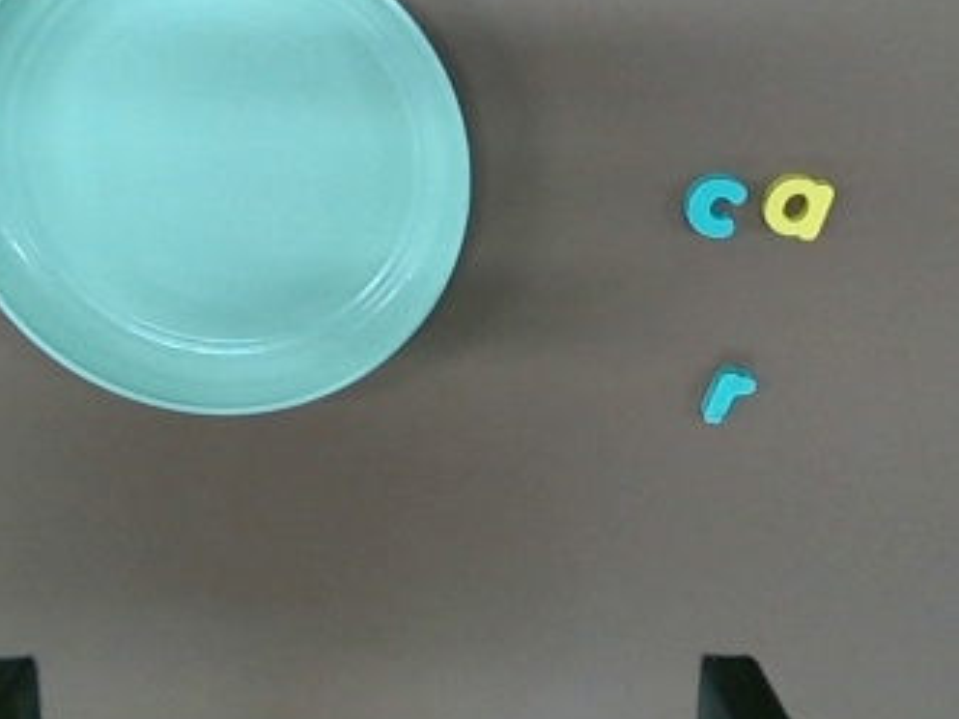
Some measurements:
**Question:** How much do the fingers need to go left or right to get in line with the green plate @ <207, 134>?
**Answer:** Left: 8.2 centimetres

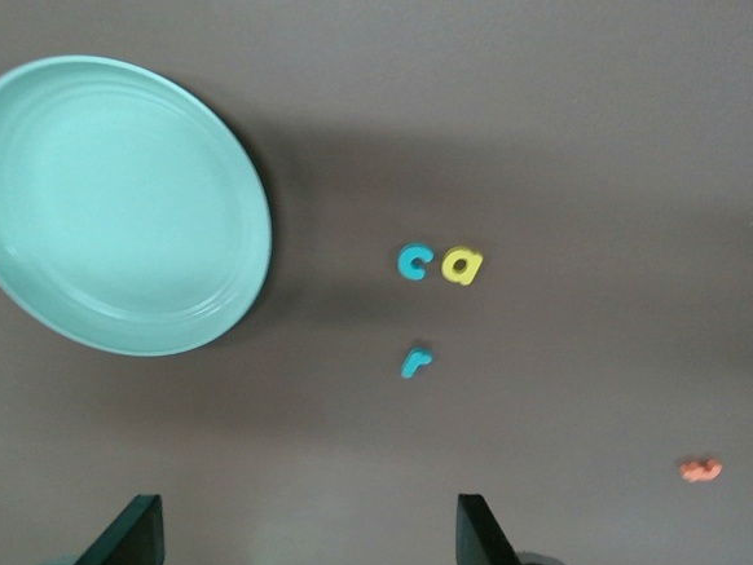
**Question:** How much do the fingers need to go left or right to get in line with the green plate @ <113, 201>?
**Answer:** Left: 14.4 centimetres

